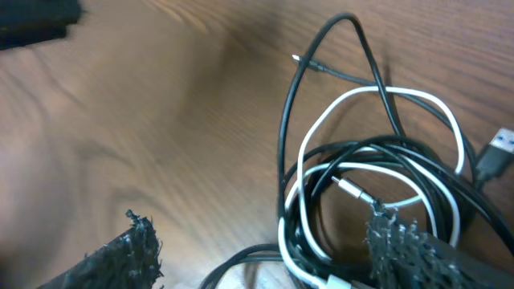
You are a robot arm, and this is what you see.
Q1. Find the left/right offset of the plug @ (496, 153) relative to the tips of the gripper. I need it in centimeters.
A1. right by 16

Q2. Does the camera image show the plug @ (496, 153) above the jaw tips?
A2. Yes

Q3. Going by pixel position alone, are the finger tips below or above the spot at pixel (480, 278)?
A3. Above

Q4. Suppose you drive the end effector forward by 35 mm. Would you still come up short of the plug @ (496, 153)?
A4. Yes

